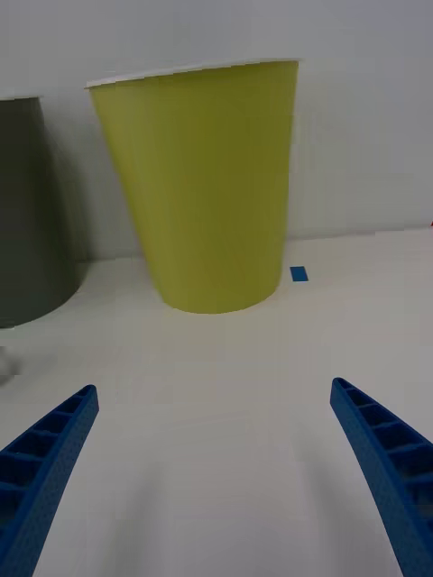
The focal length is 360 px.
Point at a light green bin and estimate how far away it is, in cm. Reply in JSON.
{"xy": [205, 178], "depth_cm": 30.2}
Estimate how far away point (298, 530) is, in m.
0.195
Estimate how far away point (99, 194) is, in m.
0.496
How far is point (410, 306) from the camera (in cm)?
36.1
